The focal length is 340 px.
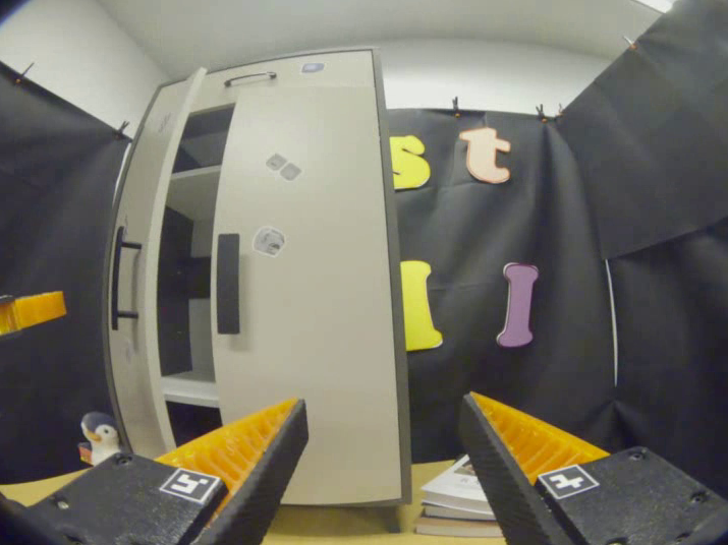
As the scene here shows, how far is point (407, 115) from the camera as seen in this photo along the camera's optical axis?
1130 mm

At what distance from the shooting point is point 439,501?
1.353 feet

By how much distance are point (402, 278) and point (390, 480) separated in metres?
0.693

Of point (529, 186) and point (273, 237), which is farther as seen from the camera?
point (529, 186)

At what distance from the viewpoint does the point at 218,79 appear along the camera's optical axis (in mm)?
540

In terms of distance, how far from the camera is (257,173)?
0.473m

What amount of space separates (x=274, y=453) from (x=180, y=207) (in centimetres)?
75.7

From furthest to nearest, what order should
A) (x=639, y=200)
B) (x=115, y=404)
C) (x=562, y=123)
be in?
(x=562, y=123) > (x=639, y=200) > (x=115, y=404)

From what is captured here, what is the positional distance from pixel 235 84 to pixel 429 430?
3.980 feet

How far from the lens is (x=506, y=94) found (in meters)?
1.150

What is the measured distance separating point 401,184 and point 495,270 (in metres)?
0.448

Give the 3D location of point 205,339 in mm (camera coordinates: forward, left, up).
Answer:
(747, 407, -192)

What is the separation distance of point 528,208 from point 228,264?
96.5 cm

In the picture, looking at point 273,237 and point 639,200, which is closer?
point 273,237

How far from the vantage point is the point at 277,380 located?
0.416m

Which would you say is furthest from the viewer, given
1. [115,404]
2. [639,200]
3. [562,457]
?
[639,200]

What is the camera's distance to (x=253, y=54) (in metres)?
1.506

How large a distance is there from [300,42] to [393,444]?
7.163 feet

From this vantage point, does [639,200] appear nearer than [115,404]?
No

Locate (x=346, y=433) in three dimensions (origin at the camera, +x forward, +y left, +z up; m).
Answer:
(0.407, 0.026, -0.258)

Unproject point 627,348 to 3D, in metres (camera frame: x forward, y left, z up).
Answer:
(0.765, -0.844, -0.277)

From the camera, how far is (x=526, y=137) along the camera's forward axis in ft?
3.445

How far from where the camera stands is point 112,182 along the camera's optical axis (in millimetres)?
956
